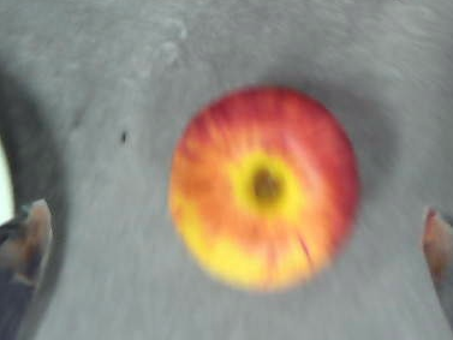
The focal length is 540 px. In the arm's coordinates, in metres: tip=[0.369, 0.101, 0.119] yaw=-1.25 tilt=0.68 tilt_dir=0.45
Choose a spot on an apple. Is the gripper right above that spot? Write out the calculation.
Apple: at (264, 188)
Going straight down, the gripper lands at: (251, 237)
Offset right in the image ≈ 0.004 m
Offset up in the image ≈ 0.015 m
Image right, in the arm's axes = (cos(yaw), sin(yaw)) = (cos(-1.25), sin(-1.25)) = (0.315, -0.949)
Image up, in the arm's axes = (-sin(yaw), cos(yaw)) = (0.949, 0.315)
Move = offset right · image right + offset up · image up = 0.004 · (0.315, -0.949) + 0.015 · (0.949, 0.315) = (0.015, 0.001) m
New position = tip + move = (0.369, 0.101) + (0.015, 0.001) = (0.384, 0.102) m
Distance to move = √(0.015² + 0.001²) = 0.015 m
Lined up (within 0.02 m)? 0.015 < 0.02, so yes
